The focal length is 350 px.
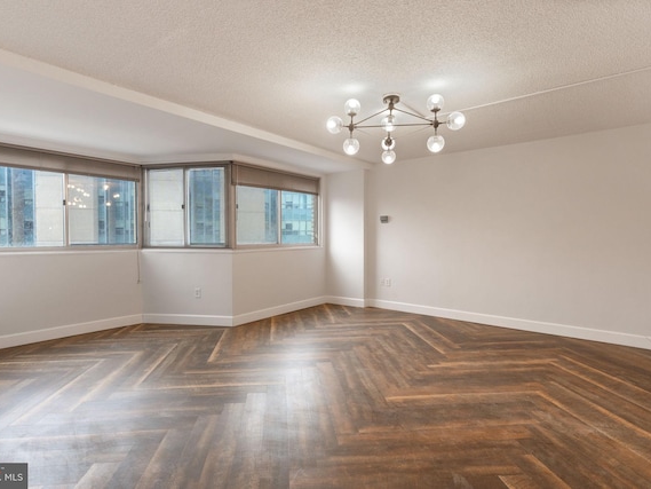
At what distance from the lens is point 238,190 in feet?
15.3

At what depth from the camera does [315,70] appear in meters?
2.38

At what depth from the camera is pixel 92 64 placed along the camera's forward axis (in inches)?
88.2

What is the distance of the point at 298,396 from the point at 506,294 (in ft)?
10.5

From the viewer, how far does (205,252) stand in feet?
14.6

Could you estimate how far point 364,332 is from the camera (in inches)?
165

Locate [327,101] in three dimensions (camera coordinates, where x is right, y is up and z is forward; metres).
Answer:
(0.02, 1.18, 2.92)

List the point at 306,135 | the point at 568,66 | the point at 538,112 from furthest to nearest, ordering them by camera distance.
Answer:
the point at 306,135, the point at 538,112, the point at 568,66

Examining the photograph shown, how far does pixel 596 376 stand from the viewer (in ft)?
9.73

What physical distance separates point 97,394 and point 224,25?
2.62m

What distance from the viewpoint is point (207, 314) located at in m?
4.47

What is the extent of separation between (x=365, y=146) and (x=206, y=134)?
1.91m

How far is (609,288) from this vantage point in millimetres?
3879

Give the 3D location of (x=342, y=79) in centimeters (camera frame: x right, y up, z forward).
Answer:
(12, 117, 251)

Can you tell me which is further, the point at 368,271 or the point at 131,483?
the point at 368,271

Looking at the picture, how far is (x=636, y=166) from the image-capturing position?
3.71 m

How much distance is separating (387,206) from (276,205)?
1.70 meters

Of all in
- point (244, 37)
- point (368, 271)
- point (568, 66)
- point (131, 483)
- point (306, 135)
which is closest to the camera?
point (131, 483)

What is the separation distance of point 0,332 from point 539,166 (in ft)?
20.2

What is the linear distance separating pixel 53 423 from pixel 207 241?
2.72m

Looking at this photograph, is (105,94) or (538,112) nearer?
(105,94)

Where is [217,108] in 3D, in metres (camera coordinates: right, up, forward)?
(-0.94, 1.19, 3.06)

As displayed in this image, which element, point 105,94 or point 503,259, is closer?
point 105,94
